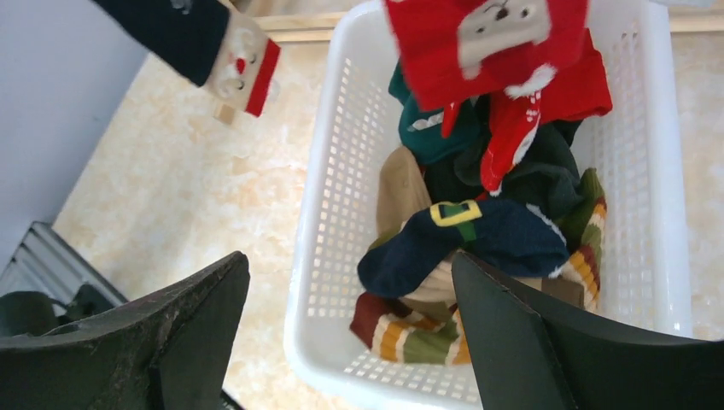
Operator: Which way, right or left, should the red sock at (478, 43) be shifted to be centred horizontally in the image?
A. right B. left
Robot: B
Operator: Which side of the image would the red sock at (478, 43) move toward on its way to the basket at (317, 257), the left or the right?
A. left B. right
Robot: A
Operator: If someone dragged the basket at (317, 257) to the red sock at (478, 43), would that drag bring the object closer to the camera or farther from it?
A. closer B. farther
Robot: A
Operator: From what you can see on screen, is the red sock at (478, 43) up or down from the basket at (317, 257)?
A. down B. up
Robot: B
